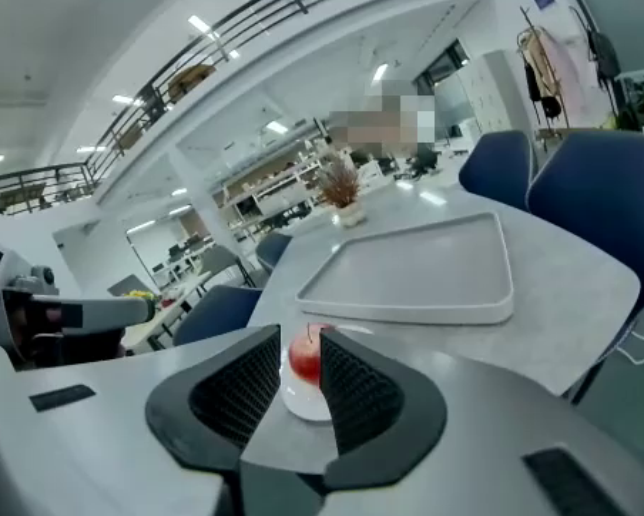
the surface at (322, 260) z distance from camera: 664 mm.
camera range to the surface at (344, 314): 377 mm.
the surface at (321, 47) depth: 1997 mm.
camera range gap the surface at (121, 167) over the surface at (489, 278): 2228 mm.
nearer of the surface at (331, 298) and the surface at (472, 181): The surface at (331, 298).
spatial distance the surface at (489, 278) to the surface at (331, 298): 281 mm.
